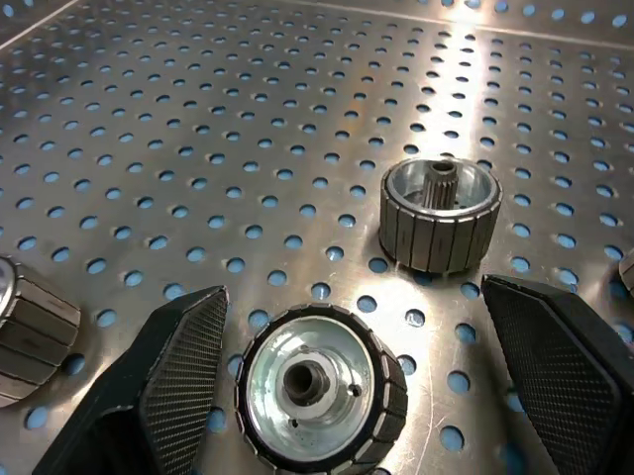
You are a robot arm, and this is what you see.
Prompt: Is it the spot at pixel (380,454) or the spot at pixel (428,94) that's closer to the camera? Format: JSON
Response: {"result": "spot at pixel (380,454)"}

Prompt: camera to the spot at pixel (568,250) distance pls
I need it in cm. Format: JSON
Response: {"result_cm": 13.3}

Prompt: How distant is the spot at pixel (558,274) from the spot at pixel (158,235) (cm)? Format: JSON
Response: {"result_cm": 13.9}

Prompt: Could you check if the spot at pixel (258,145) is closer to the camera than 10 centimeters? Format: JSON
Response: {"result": false}

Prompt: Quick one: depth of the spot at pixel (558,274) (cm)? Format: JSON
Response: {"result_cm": 12.7}

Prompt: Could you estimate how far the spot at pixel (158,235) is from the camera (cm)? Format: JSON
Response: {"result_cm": 14.2}

